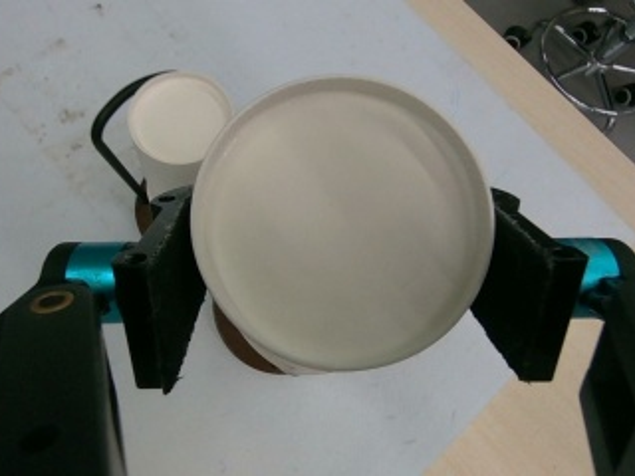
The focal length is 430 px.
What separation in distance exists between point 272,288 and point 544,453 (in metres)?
0.355

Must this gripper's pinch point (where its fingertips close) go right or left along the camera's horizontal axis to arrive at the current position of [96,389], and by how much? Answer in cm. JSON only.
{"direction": "left", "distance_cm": 3.1}

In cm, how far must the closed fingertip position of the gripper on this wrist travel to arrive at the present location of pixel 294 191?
2.6

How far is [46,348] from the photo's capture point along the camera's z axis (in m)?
0.059

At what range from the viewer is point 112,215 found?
0.344 meters

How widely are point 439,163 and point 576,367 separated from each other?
0.352 meters

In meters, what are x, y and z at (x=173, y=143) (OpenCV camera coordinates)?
(-0.073, -0.047, 0.213)

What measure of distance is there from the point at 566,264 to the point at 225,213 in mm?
67

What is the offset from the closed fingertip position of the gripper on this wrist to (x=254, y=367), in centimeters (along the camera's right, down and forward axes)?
(-5.0, 9.1, 20.9)

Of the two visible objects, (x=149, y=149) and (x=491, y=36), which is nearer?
(x=149, y=149)

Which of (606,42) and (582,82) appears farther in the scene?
(582,82)

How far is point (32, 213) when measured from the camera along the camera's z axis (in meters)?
0.336

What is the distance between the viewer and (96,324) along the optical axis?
65mm

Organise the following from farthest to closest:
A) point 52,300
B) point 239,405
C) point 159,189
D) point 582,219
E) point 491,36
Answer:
point 491,36, point 582,219, point 239,405, point 159,189, point 52,300

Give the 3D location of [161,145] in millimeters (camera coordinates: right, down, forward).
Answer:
(-78, -46, 212)

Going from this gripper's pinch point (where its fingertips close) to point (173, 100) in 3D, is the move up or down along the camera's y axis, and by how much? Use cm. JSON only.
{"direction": "up", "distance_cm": 7.9}

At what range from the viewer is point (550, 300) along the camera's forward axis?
82 mm

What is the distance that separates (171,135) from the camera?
0.215 meters

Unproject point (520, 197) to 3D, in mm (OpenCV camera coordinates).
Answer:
(184, -37, 402)

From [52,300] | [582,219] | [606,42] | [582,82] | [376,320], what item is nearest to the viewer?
[52,300]

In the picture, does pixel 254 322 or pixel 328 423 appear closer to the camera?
pixel 254 322

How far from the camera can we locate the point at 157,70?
1.260 ft

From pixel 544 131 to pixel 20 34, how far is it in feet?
1.655

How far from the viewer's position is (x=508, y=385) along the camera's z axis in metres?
0.356

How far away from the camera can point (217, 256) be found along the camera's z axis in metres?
0.091

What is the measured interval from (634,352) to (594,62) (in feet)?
4.632

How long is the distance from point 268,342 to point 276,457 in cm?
26.9
